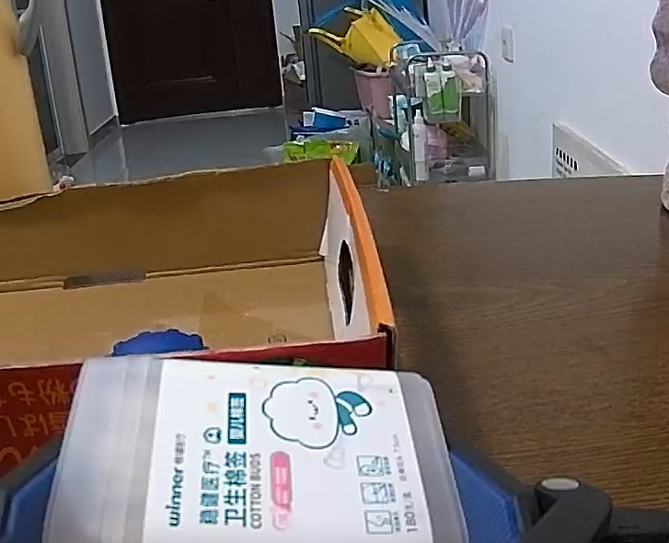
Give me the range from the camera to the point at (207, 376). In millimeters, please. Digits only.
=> 137
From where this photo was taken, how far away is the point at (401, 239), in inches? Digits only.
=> 19.1
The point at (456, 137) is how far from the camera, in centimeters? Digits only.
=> 198.3
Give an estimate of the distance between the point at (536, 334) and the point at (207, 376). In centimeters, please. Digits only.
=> 25.6
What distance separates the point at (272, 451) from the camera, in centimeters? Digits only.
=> 12.4
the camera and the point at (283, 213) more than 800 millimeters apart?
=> No.
